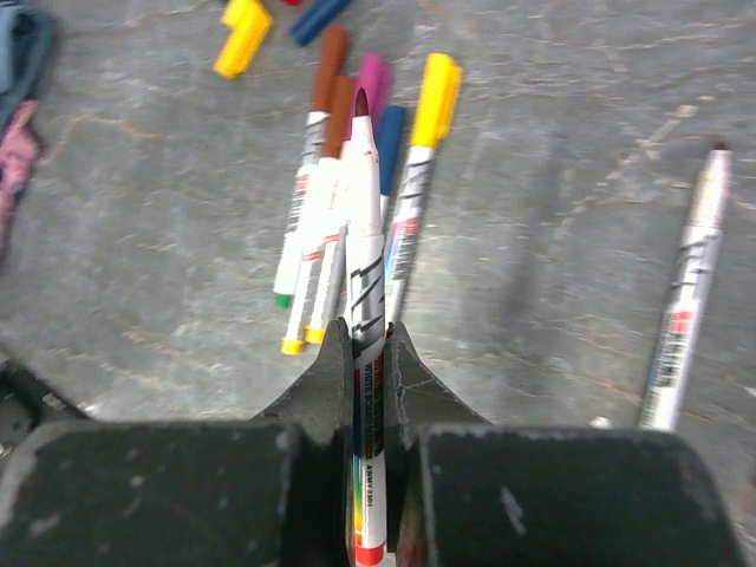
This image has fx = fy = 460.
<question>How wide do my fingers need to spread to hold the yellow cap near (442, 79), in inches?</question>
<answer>0.7 in</answer>
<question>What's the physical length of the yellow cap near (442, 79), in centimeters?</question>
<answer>4.0 cm</answer>
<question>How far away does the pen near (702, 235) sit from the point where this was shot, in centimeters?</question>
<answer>17.1 cm</answer>
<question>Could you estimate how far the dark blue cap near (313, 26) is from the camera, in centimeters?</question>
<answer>23.0 cm</answer>
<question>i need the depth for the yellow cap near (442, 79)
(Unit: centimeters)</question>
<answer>20.4 cm</answer>
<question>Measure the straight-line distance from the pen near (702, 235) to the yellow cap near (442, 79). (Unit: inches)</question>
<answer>4.8 in</answer>
